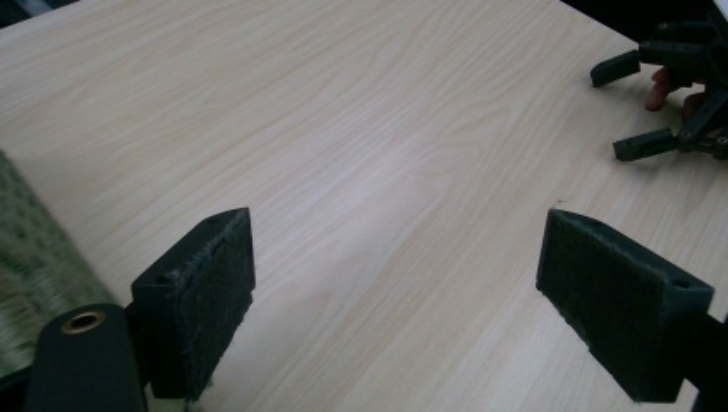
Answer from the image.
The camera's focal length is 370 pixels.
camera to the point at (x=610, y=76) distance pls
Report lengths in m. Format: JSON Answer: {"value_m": 0.361}
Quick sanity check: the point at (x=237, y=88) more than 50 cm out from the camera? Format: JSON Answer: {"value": false}
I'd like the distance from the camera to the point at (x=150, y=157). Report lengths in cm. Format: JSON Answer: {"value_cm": 27.1}
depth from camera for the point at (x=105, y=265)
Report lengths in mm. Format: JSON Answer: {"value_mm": 229}
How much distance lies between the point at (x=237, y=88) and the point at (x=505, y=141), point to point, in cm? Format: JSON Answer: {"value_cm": 23.5}
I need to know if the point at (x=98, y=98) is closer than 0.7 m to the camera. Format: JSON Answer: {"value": true}
